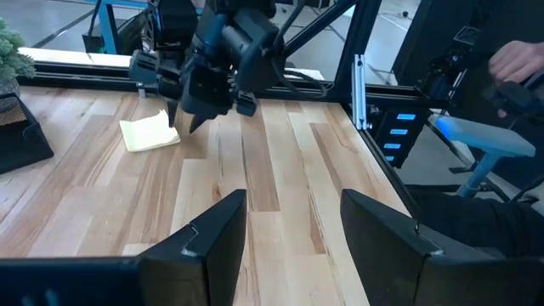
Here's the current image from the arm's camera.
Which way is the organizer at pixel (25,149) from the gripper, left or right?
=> Left.
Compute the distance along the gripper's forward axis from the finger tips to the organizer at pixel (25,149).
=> Around 0.262 m.
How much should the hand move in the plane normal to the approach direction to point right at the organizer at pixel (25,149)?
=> 0.357 m to the left, 0.066 m down.
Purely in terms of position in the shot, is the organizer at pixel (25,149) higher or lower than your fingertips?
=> Higher.
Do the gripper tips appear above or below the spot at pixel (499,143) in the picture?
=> Below.
